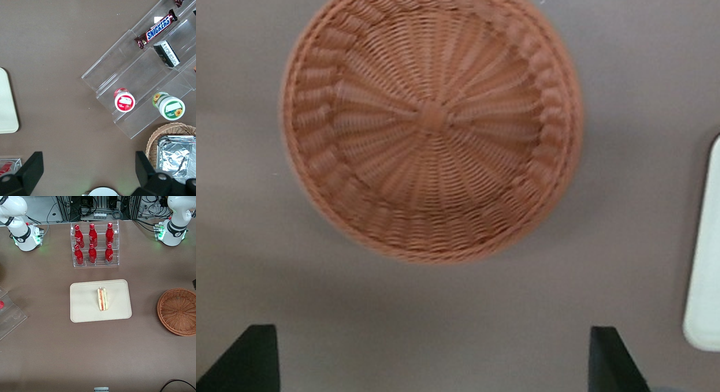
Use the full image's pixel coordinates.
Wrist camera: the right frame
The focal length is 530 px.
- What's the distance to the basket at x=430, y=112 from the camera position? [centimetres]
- I'd say 54.8 cm.
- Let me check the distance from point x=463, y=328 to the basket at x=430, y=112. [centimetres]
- Around 26.3 cm.
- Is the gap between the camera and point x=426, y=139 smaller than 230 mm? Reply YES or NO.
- NO
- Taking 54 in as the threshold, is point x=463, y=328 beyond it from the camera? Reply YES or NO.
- NO
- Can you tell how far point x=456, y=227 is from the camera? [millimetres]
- The depth is 567 mm.
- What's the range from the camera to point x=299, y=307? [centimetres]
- Estimated at 65.3 cm.
